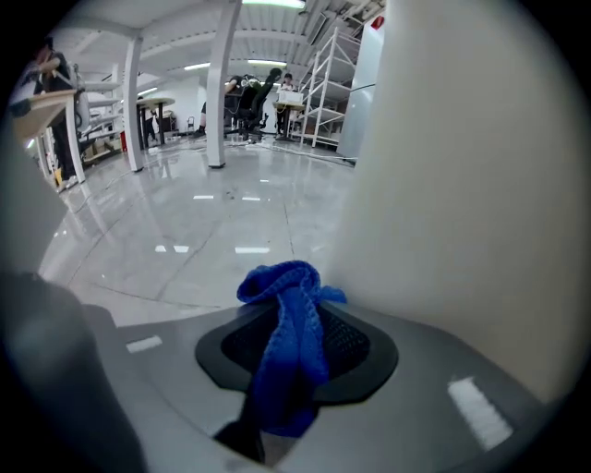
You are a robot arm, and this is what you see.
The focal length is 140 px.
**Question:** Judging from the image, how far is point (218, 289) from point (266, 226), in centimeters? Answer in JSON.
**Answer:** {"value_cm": 13.3}

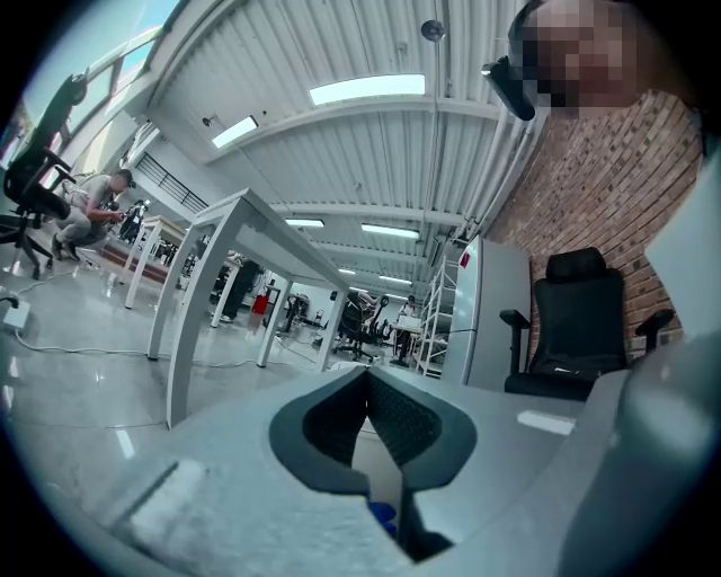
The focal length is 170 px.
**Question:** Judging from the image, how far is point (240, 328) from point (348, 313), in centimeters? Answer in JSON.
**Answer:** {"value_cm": 157.2}

